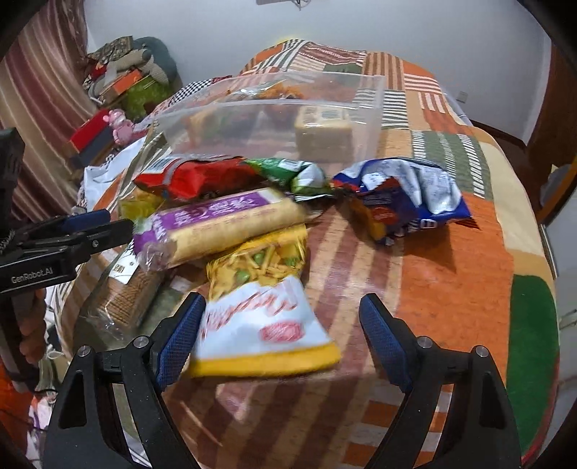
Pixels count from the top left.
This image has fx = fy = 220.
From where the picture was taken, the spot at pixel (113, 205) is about 24 centimeters away.
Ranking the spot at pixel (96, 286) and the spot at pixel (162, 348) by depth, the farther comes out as the spot at pixel (96, 286).
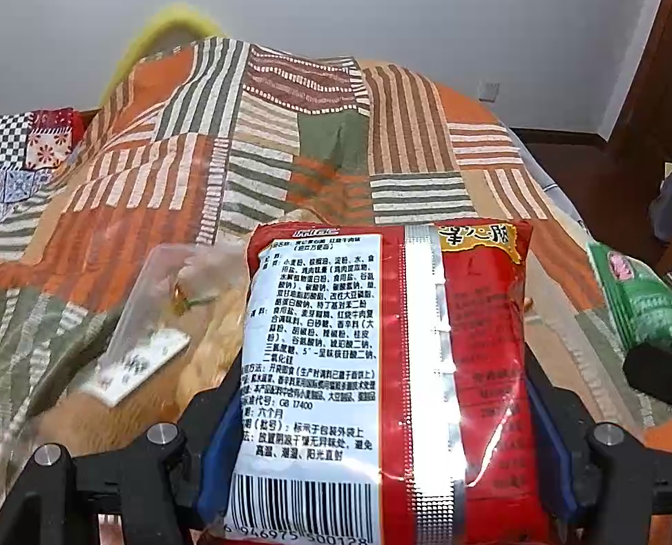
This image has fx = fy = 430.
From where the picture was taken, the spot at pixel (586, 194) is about 164 centimeters away.
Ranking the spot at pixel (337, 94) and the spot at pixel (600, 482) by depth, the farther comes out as the spot at pixel (337, 94).
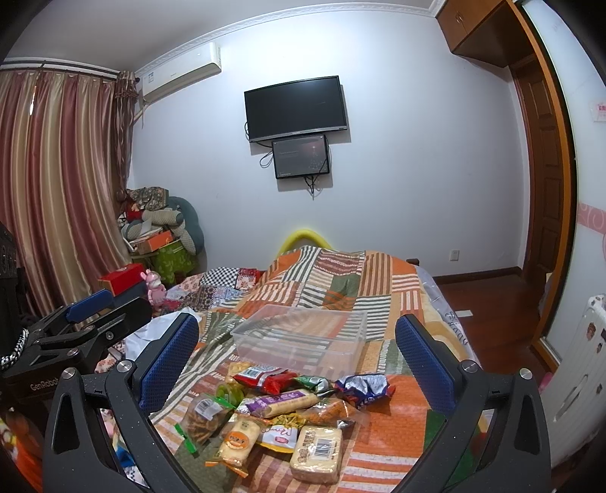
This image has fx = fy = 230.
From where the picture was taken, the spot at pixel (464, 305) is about 138 centimeters away.
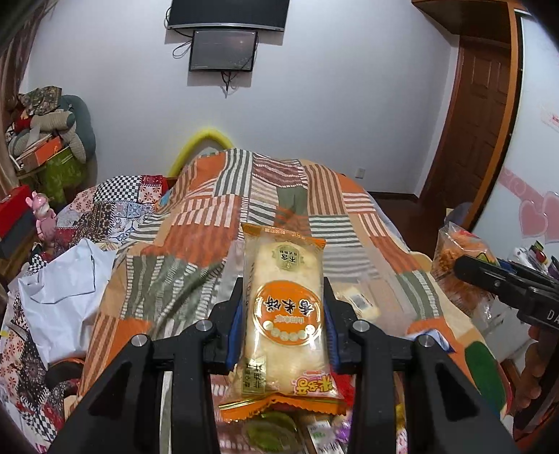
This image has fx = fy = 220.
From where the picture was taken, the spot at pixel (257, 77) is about 120 centimeters away.
